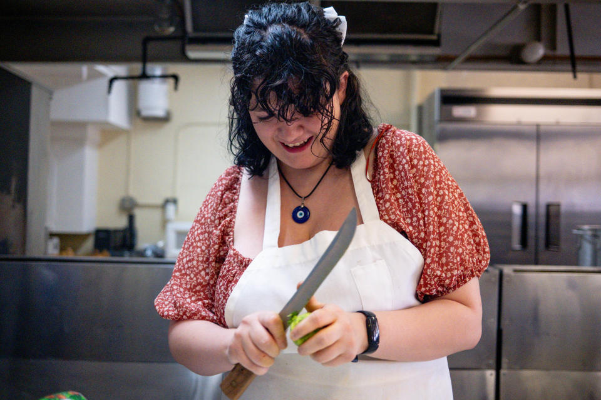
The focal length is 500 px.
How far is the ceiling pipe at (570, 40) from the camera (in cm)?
200.2
